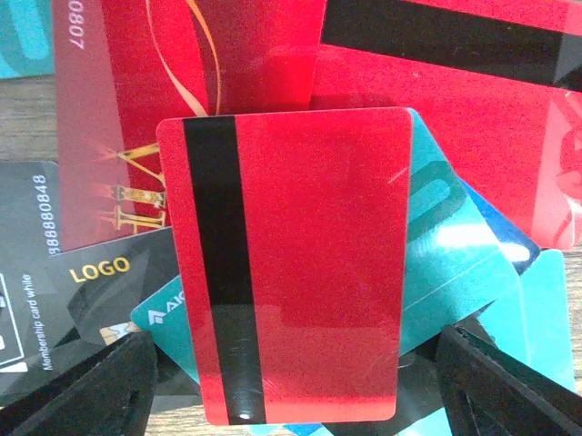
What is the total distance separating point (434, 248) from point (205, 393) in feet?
0.235

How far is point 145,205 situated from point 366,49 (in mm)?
61

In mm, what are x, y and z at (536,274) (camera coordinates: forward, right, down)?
(93, 64, 14)

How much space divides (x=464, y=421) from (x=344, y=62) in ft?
0.278

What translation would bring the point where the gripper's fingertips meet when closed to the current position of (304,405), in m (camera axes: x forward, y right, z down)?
(0.003, 0.002, 0.016)

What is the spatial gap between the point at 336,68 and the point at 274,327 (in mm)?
63

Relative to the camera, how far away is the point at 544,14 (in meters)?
0.075

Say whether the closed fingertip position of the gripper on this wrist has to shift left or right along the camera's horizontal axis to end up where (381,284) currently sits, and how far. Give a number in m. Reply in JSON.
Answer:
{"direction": "right", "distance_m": 0.021}

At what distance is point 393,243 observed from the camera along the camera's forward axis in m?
0.083

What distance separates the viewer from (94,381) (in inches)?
2.64

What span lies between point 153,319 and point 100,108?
0.053m

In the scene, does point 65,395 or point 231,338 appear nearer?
point 65,395

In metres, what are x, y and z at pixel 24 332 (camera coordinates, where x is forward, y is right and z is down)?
(0.093, -0.072, 0.030)

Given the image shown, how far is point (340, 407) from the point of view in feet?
0.325

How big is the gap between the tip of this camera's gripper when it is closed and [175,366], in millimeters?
34

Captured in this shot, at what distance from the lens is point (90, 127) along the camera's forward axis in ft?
0.258

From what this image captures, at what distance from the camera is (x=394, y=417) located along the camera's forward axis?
0.105 meters

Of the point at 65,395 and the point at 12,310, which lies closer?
the point at 65,395

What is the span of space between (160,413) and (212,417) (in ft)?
0.054

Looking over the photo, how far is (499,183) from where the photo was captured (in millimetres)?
85

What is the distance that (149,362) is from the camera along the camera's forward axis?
0.091 m

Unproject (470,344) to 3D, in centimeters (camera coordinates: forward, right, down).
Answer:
(7.9, 3.9, 2.8)

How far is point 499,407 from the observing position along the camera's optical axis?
0.220ft

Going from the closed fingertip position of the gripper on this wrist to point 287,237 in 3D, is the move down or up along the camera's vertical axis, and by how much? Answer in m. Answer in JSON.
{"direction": "up", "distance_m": 0.031}
